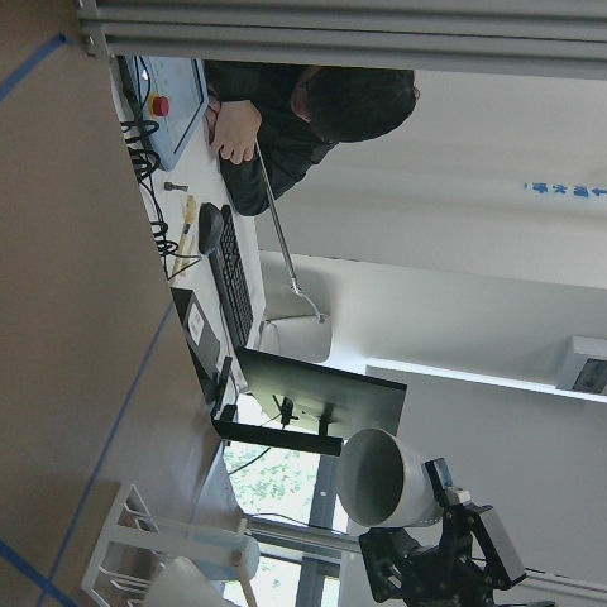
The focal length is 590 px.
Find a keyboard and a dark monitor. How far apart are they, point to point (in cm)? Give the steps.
Keyboard: at (225, 259), depth ~ 135.9 cm
Dark monitor: at (352, 401), depth ~ 113.8 cm
Gap in the image plane ~ 39.0 cm
Depth gap = 135.9 - 113.8 = 22.1 cm
Total distance = sqrt(gap in the image plane**2 + depth gap**2) = sqrt(39.0**2 + 22.1**2) = 44.8 cm
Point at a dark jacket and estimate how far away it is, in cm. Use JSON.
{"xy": [292, 148], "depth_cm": 141.5}
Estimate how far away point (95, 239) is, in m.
0.618
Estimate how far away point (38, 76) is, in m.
0.494
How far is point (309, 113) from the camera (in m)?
1.223
